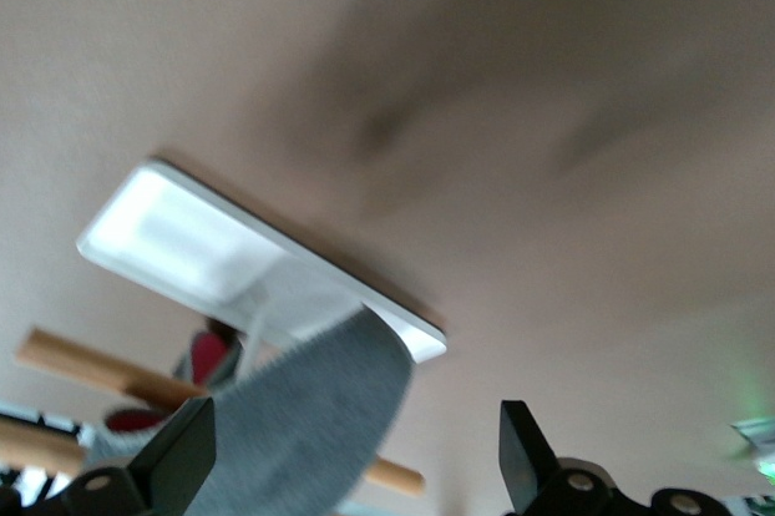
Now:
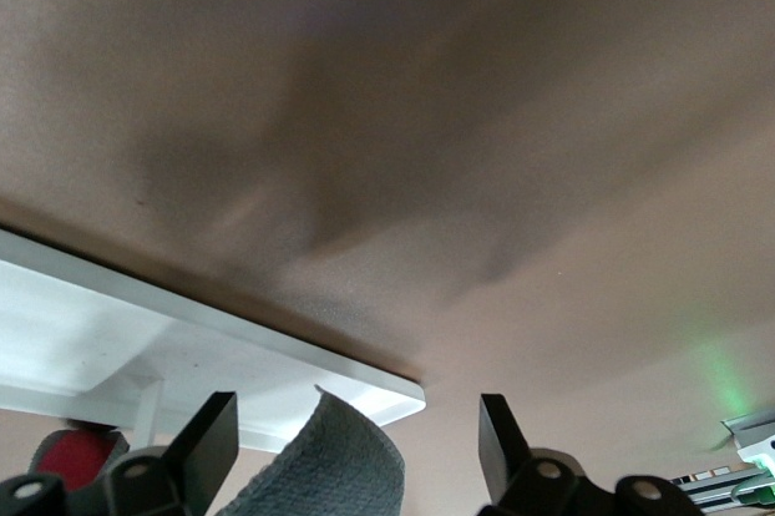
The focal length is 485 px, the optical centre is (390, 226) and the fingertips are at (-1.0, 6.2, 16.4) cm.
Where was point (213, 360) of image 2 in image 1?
[302, 288]
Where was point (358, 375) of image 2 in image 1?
[396, 313]
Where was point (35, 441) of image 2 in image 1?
[187, 337]
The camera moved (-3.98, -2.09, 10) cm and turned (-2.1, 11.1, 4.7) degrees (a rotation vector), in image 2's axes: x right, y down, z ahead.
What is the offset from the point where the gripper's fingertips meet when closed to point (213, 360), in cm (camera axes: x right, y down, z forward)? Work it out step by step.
In image 1: (302, 288)
Lens distortion: small
With the camera's turn undone = (302, 288) rotated by (2.1, -11.1, -4.7) degrees = (206, 284)
Parallax in y = 284 - 360 = -76 px
Pixels from centre = 284 - 226 = 58 px
Depth = (focal length * move down - pixels from centre * move ahead) / parallax = (485 * (-2.09) - 58 * 10) / (-76) = (-1013.65 - 580) / (-76) = -1593.65 / (-76) = 21.0 cm
Right of the camera = (x - centre x) * depth / focal length = (213 - 390) * 21.0 / 485 = -7.7 cm
Down from the camera = (y - centre y) * depth / focal length = (360 - 226) * 21.0 / 485 = 5.8 cm
From the fingertips = (right, down, depth) - fingertips = (-7.7, 5.8, 21.0) - (-1.0, 6.2, 16.4) = (-6.7, -0.4, 4.6) cm
Would the fingertips close on that exact spot? no
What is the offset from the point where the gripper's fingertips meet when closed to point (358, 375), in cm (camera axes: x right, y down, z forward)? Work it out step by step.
In image 1: (396, 313)
Lens distortion: small
With the camera's turn undone = (396, 313) rotated by (2.1, -11.1, -4.7) degrees = (308, 299)
Parallax in y = 299 - 375 = -76 px
Pixels from centre = 299 - 226 = 73 px
Depth = (focal length * move down - pixels from centre * move ahead) / parallax = (485 * (-2.09) - 73 * 10) / (-76) = (-1013.65 - 730) / (-76) = -1743.65 / (-76) = 22.9 cm
Right of the camera = (x - centre x) * depth / focal length = (358 - 390) * 22.9 / 485 = -1.5 cm
Down from the camera = (y - centre y) * depth / focal length = (375 - 226) * 22.9 / 485 = 7.0 cm
From the fingertips = (right, down, depth) - fingertips = (-1.5, 7.0, 22.9) - (-1.0, 6.2, 16.4) = (-0.5, 0.8, 6.5) cm
Would the fingertips close on that exact spot? no
